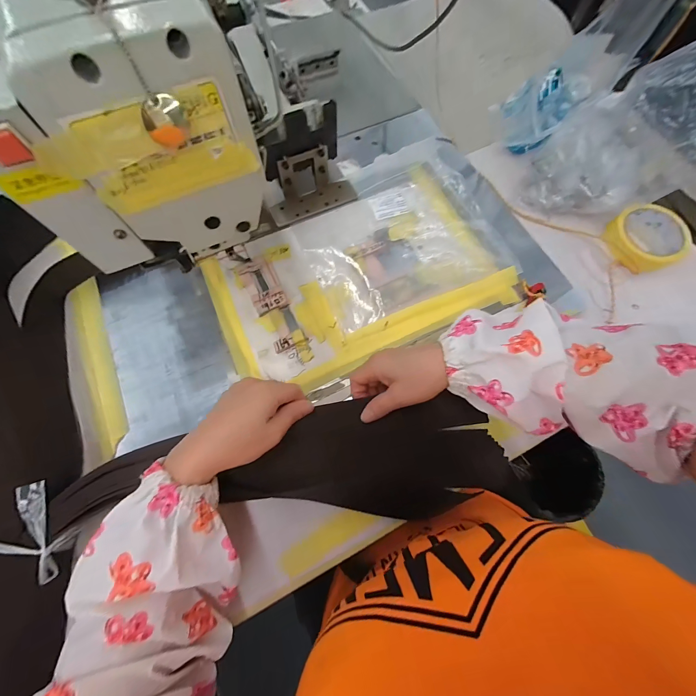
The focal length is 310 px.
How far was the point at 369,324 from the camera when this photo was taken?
0.377m

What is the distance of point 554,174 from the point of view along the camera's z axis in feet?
1.385

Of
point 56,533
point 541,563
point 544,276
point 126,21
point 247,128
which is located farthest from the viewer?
point 544,276

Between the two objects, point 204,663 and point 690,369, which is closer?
point 690,369

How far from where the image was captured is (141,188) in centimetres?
21.2

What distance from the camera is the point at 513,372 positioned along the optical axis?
230 mm

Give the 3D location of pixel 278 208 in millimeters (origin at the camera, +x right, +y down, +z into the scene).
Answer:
(-98, -197, 433)

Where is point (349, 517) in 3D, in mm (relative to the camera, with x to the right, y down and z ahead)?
(2, 188, 341)

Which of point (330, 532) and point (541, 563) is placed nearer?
point (541, 563)

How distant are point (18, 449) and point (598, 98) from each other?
741 mm

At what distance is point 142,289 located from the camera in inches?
15.65

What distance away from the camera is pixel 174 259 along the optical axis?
12.10 inches

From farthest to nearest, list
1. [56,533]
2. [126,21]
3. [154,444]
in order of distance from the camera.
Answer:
1. [154,444]
2. [56,533]
3. [126,21]

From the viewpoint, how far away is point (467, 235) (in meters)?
0.426

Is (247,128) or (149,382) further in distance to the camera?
(149,382)

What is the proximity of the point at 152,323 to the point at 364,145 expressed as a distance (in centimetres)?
40.8

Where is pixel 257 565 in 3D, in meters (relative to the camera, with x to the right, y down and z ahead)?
(-0.090, 0.216, 0.305)

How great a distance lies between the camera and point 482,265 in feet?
1.345

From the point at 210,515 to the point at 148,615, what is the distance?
2.53 inches

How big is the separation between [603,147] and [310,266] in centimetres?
41.1

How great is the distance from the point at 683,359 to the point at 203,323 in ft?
1.462

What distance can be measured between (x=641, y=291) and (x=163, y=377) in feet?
2.033

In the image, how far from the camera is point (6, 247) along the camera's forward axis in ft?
1.245
